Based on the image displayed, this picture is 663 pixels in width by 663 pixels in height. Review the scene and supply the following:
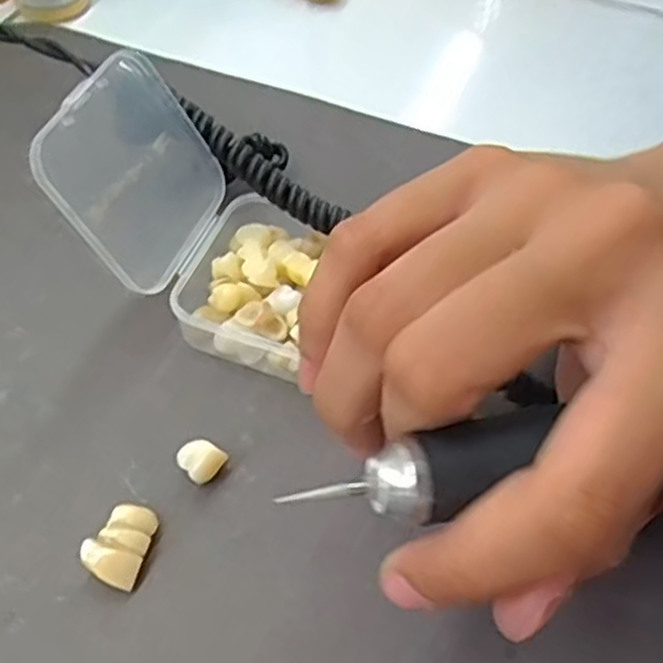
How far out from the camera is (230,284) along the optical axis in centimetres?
23.4

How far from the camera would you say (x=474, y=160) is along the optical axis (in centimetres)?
16.5

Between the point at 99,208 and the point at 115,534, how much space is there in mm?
87

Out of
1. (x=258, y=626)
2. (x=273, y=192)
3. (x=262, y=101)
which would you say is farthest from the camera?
(x=262, y=101)

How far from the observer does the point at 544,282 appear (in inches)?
5.21

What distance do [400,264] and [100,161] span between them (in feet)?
0.37

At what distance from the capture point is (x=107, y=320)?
0.24 meters

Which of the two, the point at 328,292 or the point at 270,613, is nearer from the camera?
the point at 328,292

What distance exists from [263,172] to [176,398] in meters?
0.07

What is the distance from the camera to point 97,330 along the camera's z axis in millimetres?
235

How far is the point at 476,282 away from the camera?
13.5 centimetres

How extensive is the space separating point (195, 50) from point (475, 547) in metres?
0.36

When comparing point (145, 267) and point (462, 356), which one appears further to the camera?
point (145, 267)

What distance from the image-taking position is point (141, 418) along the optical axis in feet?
0.72

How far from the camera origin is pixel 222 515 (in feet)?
0.66

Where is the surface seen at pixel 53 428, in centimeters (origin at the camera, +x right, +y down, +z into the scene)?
(-7.9, 2.7, 21.6)

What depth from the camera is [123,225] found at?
8.40 inches

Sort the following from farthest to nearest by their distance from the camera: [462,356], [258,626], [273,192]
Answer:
[273,192] > [258,626] > [462,356]

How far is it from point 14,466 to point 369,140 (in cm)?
18.5

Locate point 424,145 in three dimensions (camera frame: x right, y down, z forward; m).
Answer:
(0.038, -0.076, 0.300)

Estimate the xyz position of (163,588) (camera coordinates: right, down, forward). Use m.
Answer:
(-0.041, 0.063, 0.188)

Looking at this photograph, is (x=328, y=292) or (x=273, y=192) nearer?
(x=328, y=292)

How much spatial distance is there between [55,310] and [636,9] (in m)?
0.30
